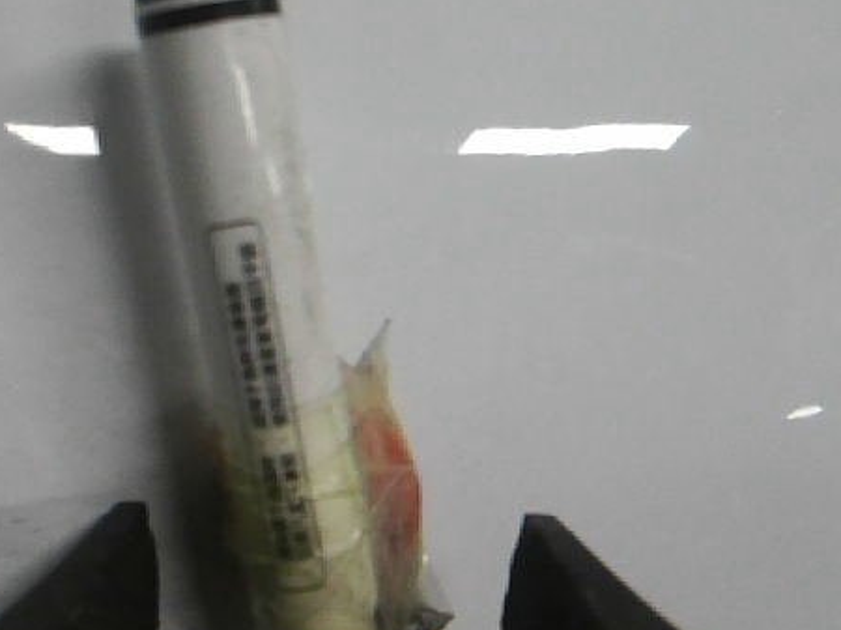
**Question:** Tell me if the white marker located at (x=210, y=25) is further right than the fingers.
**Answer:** No

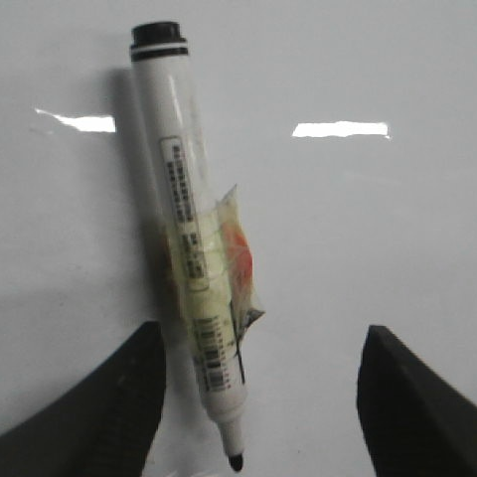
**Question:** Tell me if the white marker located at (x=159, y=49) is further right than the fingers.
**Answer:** No

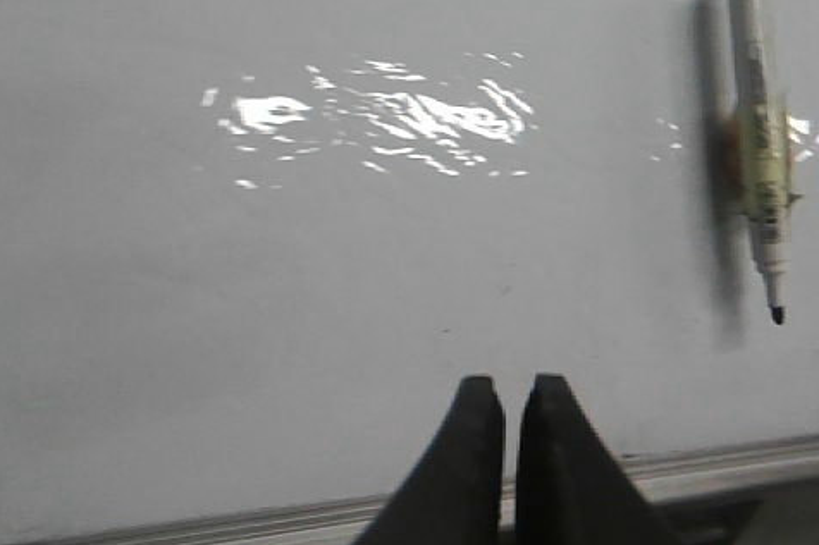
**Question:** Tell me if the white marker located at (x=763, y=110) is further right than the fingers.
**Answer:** Yes

